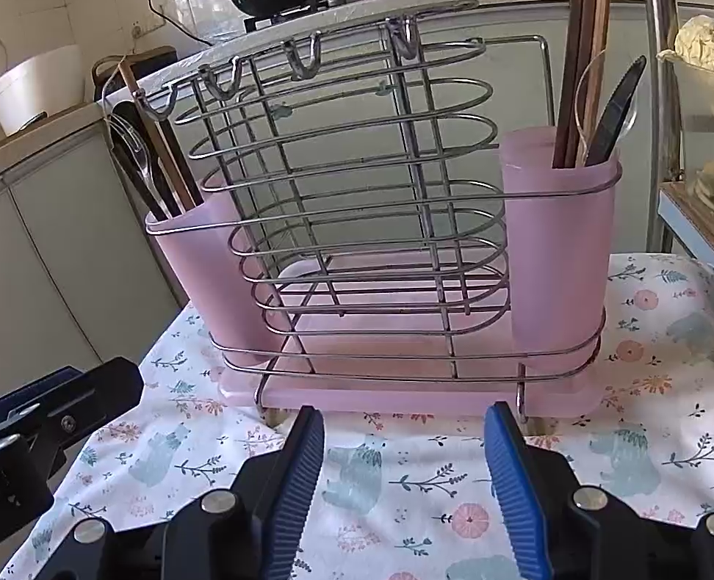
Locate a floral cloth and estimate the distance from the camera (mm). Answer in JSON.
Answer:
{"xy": [411, 538], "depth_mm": 220}

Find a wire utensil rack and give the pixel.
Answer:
[367,215]

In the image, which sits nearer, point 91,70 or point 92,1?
point 91,70

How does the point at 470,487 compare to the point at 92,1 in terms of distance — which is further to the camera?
the point at 92,1

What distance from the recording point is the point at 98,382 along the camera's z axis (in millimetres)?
136

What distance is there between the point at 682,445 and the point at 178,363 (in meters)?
0.415

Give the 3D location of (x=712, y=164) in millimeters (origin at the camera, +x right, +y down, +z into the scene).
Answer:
(362, -136, 349)

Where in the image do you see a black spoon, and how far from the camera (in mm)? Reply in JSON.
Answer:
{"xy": [617, 112], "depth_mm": 157}

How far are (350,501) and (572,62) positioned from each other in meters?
0.272

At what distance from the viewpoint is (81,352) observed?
939mm

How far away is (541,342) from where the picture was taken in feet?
0.764

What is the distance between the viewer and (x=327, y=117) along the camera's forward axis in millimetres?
944

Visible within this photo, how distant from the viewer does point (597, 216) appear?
0.181 m

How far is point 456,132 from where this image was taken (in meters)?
0.911

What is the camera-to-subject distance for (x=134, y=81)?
26.9 centimetres

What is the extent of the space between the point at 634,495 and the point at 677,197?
14.10 inches

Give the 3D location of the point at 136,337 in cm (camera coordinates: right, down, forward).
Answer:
(-61.1, 12.5, 114.5)

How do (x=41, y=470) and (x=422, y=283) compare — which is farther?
(x=422, y=283)

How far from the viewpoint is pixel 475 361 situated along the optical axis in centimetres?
26.8

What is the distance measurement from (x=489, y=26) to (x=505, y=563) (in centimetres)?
90.5
